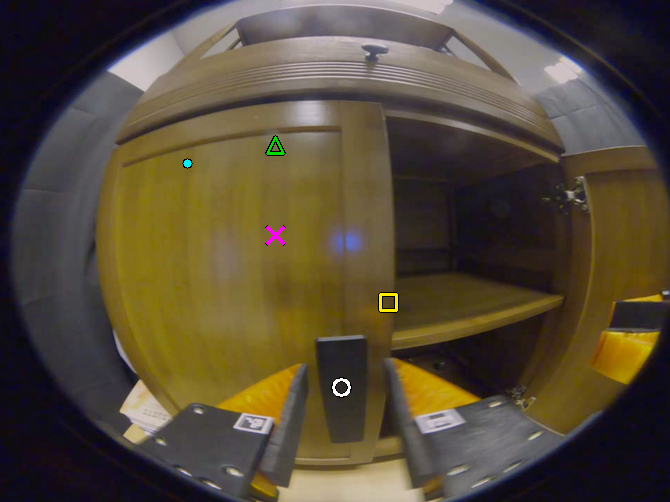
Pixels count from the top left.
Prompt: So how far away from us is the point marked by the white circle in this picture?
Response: 11.2 cm

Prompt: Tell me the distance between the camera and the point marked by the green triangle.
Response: 12.2 cm

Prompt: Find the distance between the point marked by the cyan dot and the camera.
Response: 11.9 cm

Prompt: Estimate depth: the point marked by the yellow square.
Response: 12.8 cm

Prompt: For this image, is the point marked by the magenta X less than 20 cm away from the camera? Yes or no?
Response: yes

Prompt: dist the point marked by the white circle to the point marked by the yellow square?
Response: 6.7 cm

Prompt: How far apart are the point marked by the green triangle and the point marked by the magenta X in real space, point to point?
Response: 6.5 cm

